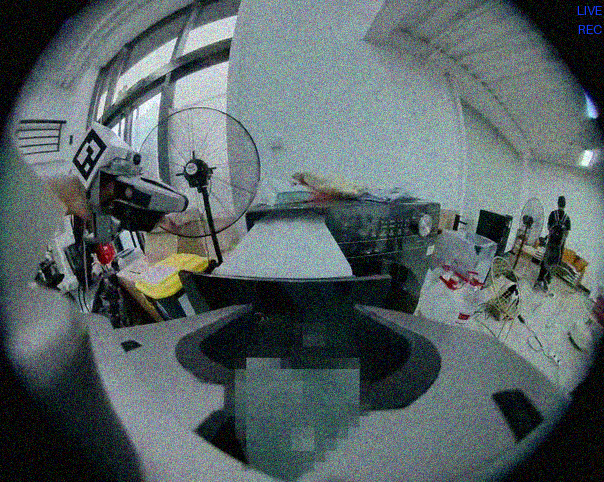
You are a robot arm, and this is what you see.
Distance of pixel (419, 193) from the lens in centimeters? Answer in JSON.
{"value_cm": 109.6}
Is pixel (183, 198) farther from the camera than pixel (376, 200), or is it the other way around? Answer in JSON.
{"value": "pixel (376, 200)"}
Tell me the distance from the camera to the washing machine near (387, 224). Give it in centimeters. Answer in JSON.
{"value_cm": 34.4}
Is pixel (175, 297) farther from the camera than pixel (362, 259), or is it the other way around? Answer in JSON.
{"value": "pixel (175, 297)"}
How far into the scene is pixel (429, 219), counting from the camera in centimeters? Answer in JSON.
{"value_cm": 33.7}
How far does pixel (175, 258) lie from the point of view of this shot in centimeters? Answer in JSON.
{"value_cm": 75.1}
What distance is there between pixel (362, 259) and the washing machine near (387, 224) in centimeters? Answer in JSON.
{"value_cm": 11.4}
